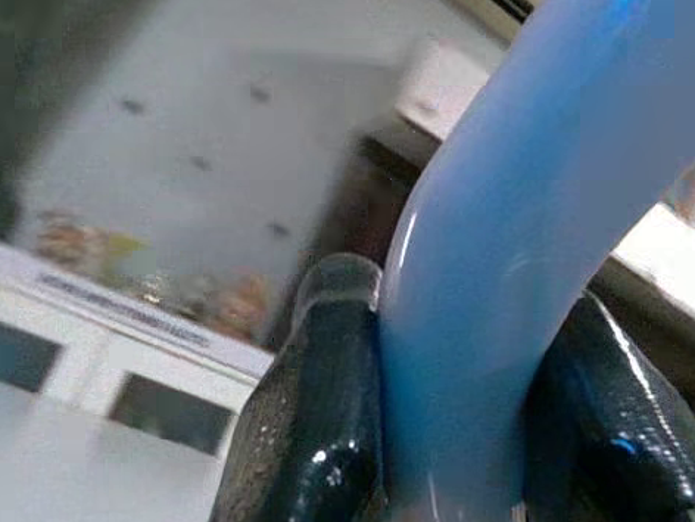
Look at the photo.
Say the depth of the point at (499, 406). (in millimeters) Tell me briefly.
70mm from the camera.
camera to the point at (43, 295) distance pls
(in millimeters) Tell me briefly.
It's 1060mm away.
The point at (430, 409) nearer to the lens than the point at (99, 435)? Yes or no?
Yes.
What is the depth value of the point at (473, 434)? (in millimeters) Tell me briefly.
72mm from the camera.
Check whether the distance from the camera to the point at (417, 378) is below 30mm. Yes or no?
No.
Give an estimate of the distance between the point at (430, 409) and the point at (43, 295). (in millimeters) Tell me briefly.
Somewhere around 1122mm.
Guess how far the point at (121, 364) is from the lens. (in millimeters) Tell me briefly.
The camera is 1096mm from the point at (121, 364).
